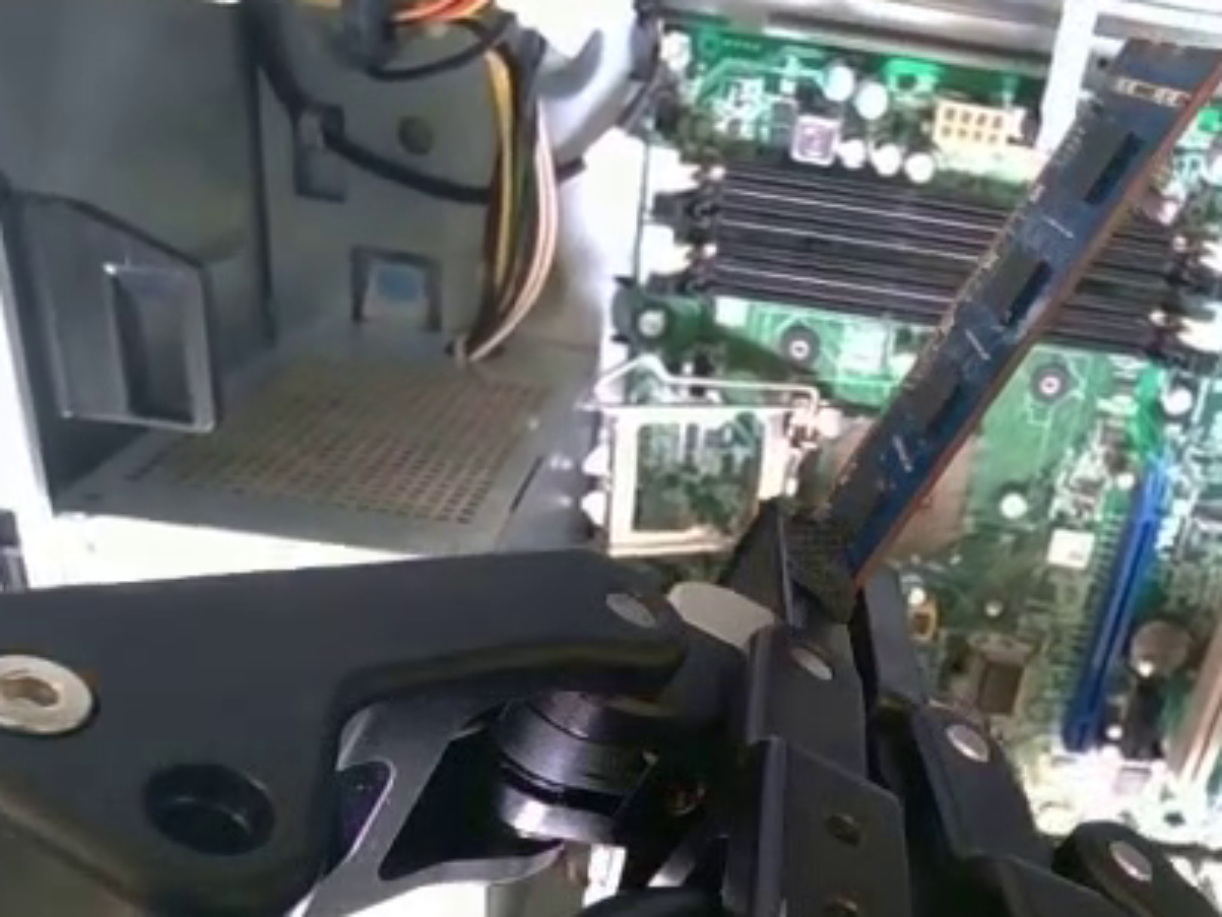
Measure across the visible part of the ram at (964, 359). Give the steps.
True size ≈ 7.4 cm
Opposite edges: (808, 584), (1182, 47)
Apparent size = √((1182 − 808)² + (584 − 47)²) = 654 px
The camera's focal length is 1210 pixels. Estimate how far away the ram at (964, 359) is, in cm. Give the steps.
Distance from the camera = focal length × true size / apparent size = 1210 × 7.4 / 654 = 13.7 cm
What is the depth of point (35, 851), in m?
0.06
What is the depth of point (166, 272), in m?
0.21
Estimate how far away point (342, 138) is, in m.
0.34
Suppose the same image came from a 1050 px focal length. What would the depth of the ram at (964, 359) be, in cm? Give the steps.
Distance from the camera = focal length × true size / apparent size = 1050 × 7.4 / 654 = 11.9 cm
